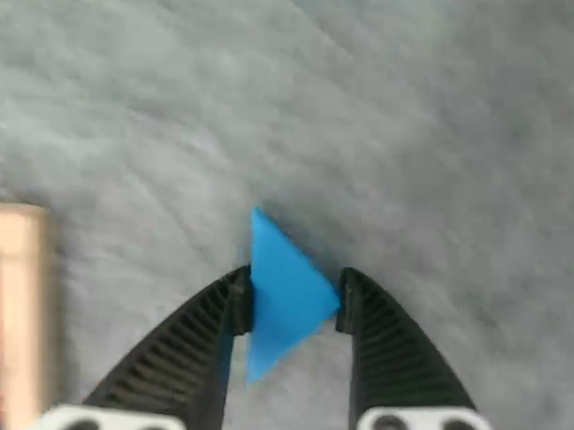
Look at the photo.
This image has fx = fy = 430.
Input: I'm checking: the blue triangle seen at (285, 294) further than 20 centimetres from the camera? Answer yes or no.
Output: No
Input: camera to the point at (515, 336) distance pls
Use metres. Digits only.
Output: 0.137
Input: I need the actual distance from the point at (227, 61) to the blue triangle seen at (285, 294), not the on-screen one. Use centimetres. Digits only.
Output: 6.4
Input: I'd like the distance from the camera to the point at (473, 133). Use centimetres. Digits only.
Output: 12.2
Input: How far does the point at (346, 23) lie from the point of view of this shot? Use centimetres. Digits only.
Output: 11.3
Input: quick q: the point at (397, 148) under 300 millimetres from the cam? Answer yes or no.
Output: Yes
